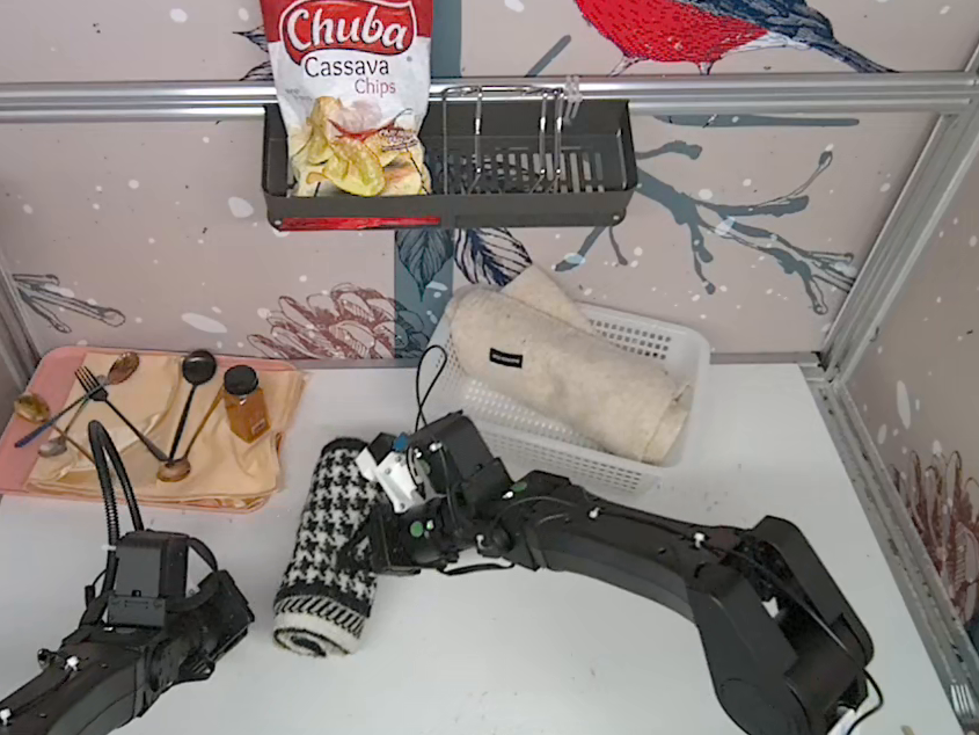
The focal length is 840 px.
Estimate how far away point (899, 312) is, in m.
1.155
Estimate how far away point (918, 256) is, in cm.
109.5
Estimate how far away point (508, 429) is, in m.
1.059
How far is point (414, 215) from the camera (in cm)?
92.0
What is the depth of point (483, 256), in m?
1.168
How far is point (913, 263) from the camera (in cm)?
110.5
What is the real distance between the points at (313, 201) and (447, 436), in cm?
30.9
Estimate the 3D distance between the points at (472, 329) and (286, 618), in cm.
48.3
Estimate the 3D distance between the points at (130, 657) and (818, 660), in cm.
48.4
